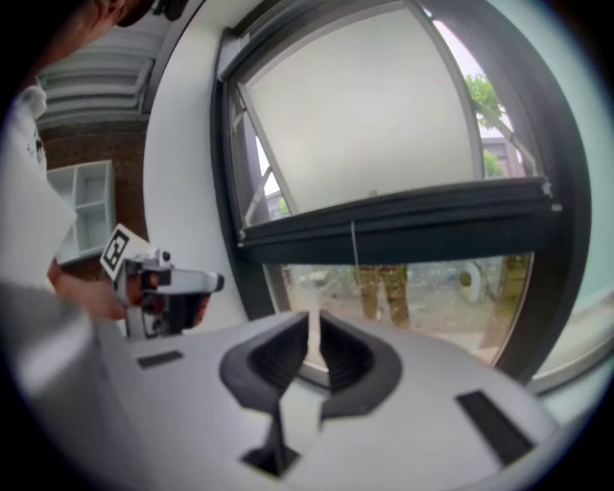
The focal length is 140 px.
Can you estimate how far the point at (245, 269) is from the point at (335, 133) in cm? Answer: Approximately 62.4 cm.
Let me know the depth of the point at (335, 133). I need it in cm. Answer: 46.7 cm or so.
From where this photo was taken, how far away is the point at (255, 231) in cm? Answer: The depth is 43.6 cm.
Estimate the distance from the camera to the point at (210, 126). I need it in cm. Answer: It's roughly 43.0 cm from the lens.
From the camera, how far is the point at (232, 138) in cm? Answer: The depth is 45.3 cm.
Which sits closer to the camera, the point at (195, 278) or the point at (324, 246), in this frame? Answer: Looks like the point at (195, 278).
